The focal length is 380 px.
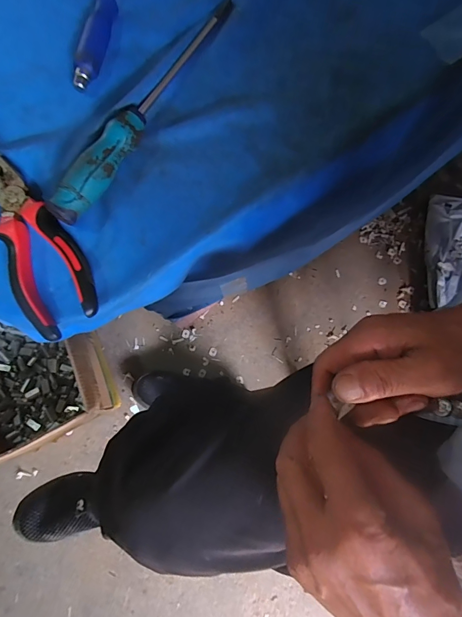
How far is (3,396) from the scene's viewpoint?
2.812ft

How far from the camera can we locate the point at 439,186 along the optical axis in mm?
955

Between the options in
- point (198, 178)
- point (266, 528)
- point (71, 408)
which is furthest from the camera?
point (71, 408)

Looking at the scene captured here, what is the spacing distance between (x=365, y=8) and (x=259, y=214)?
21.1 cm

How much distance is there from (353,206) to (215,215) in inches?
8.62

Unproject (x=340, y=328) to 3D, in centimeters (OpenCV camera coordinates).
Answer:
(26.5, 4.8, 90.9)

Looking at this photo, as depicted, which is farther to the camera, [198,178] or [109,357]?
[109,357]

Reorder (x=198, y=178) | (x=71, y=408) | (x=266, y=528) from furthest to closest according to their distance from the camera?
(x=71, y=408), (x=198, y=178), (x=266, y=528)

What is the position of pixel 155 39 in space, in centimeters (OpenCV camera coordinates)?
(-6.9, -24.6, 33.9)

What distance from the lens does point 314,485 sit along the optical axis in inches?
8.70

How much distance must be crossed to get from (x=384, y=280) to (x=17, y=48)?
835 millimetres

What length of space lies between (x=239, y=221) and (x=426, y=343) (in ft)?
0.55

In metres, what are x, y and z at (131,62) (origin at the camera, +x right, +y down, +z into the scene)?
(-0.089, -0.221, 0.333)

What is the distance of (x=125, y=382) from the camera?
35.91 inches

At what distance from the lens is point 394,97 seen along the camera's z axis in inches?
12.66

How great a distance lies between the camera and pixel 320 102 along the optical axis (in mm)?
321

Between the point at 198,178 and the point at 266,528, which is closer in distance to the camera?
the point at 266,528

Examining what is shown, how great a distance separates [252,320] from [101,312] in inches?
25.55

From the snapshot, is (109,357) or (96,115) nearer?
(96,115)

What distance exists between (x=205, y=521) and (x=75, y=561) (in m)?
0.78

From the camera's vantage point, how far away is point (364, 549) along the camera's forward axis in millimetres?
189

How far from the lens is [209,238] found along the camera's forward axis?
0.31 meters

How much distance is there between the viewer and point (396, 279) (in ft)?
3.03
